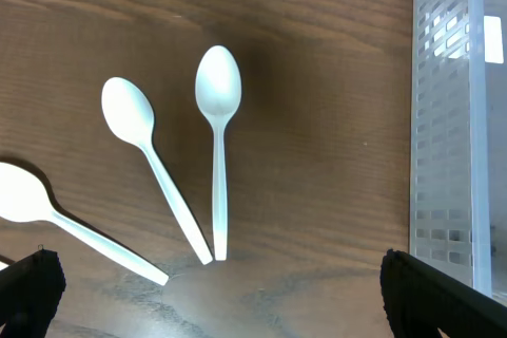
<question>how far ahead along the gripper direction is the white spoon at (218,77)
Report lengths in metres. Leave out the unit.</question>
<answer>0.205</answer>
